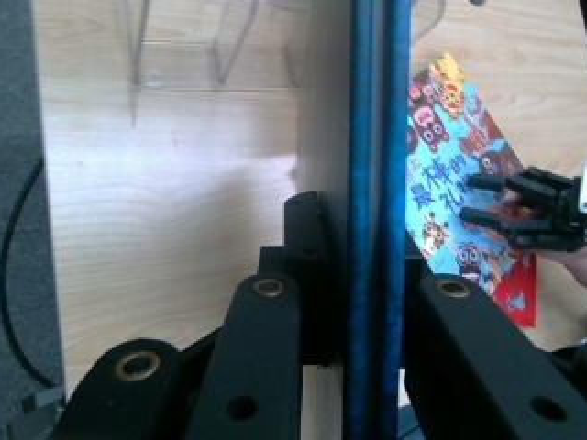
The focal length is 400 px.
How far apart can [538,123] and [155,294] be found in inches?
22.64

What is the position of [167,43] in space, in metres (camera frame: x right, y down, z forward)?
(-0.121, -0.170, 0.382)

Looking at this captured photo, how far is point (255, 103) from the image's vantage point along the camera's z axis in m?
0.41

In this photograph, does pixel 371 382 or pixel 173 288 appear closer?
pixel 371 382

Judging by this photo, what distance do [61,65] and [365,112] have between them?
365 millimetres

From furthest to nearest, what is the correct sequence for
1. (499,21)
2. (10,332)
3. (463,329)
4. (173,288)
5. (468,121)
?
(10,332) > (499,21) > (468,121) > (173,288) > (463,329)

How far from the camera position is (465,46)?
0.55 m

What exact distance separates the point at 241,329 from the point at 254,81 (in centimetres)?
38.2

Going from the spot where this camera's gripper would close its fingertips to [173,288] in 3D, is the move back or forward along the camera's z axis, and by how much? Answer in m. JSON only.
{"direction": "forward", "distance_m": 0.237}

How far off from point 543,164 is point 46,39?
62.5cm

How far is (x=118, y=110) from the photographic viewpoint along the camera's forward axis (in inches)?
13.91

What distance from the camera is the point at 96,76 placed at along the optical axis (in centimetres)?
35.1

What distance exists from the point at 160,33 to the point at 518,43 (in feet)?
1.70

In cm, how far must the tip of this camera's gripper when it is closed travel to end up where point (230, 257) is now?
27.2

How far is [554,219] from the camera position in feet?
1.35

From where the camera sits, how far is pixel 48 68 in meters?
0.34

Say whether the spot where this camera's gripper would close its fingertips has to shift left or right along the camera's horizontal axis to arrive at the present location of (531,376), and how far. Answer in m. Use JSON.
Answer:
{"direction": "right", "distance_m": 0.022}

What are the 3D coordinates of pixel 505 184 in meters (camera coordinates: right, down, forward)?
(0.240, -0.040, 0.447)

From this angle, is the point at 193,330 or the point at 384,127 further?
the point at 193,330

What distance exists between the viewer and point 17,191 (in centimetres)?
86.8

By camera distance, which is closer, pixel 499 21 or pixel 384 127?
pixel 384 127

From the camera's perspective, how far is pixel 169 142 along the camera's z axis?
14.44 inches

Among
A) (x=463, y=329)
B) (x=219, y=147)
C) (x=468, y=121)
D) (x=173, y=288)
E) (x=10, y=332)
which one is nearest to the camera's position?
(x=463, y=329)

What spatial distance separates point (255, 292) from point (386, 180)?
0.104 ft

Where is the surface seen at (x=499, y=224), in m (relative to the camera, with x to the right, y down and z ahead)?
(0.225, 0.005, 0.430)

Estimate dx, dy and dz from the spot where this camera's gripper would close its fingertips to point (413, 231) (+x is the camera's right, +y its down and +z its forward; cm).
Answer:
(12.1, 1.1, 32.2)

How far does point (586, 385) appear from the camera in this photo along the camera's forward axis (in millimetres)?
58
